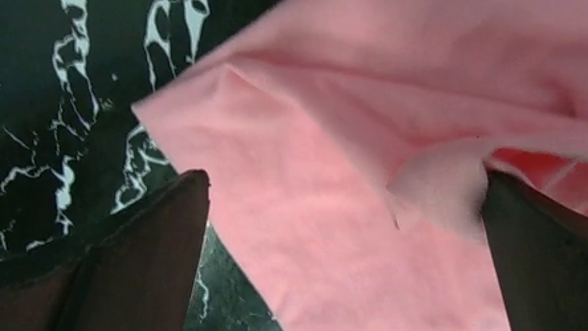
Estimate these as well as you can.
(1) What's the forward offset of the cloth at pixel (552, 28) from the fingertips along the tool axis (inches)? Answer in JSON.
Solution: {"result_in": 1.7}
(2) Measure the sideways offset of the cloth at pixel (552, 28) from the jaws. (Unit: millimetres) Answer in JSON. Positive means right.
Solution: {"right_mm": 66}
